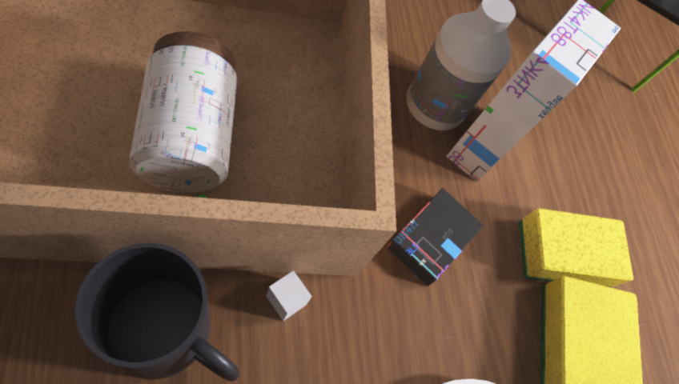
The estimated depth of the block at (288, 295) from the camera is 41.3 centimeters.
Out of the spot at (214, 212) and the spot at (186, 151), closest to the camera is the spot at (214, 212).
The z-distance from the camera to the bottle at (461, 65) is 45.9 centimeters.
The range from the camera to the jar at (185, 114) is 40.6 centimeters.
Of the spot at (159, 138) and the spot at (488, 354), the more distant from the viewpoint is the spot at (488, 354).
The scene depth at the sponge at (574, 248) is 48.2 centimeters.
The camera is separated from the spot at (216, 163) by 41.4 centimeters.
Between the spot at (118, 345) and the spot at (102, 91), the greater distance from the camera belongs to the spot at (102, 91).
